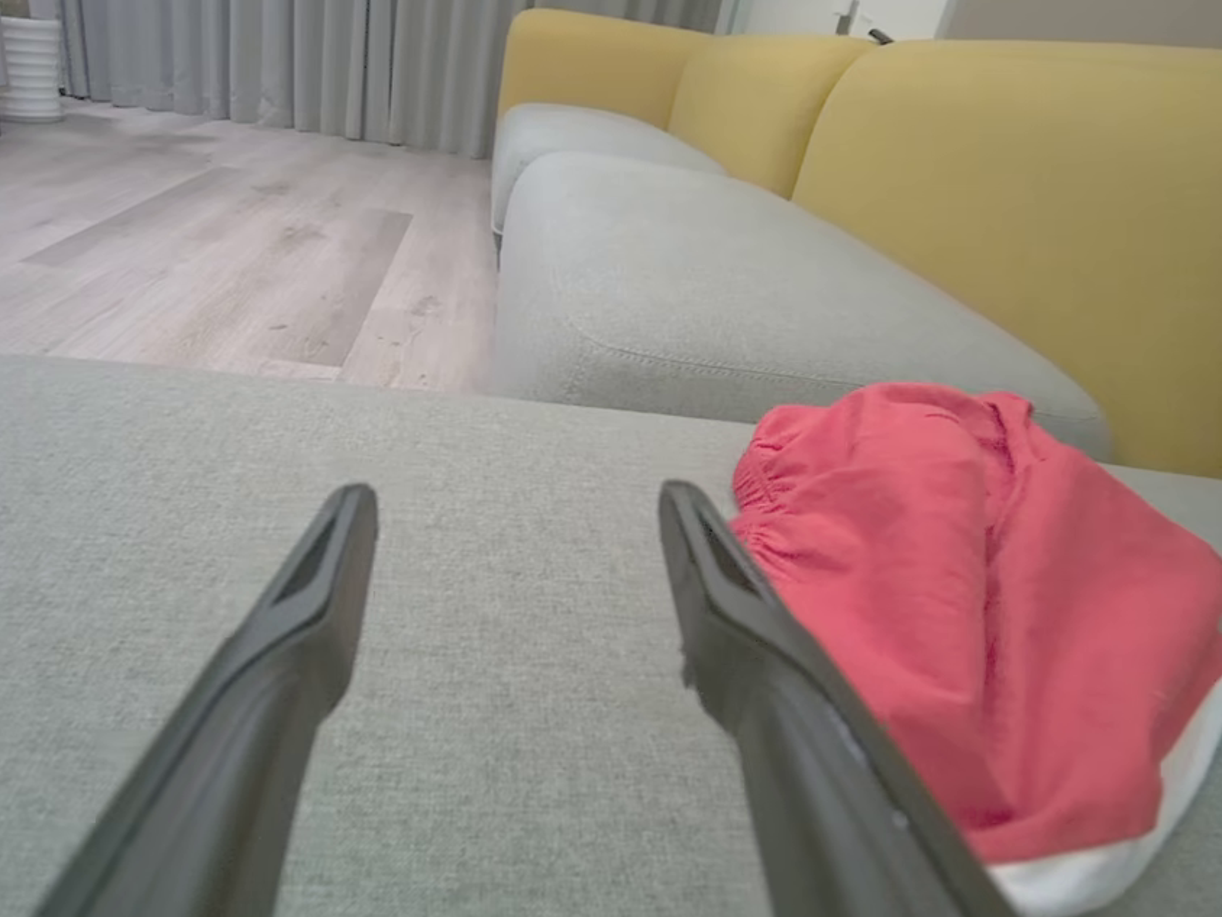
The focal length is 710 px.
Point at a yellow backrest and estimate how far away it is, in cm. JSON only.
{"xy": [1166, 202], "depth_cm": 67.5}
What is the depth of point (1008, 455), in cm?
31.7
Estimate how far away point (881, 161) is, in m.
1.206
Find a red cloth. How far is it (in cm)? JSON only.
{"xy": [1011, 603], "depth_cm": 22.0}
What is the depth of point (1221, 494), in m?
0.434
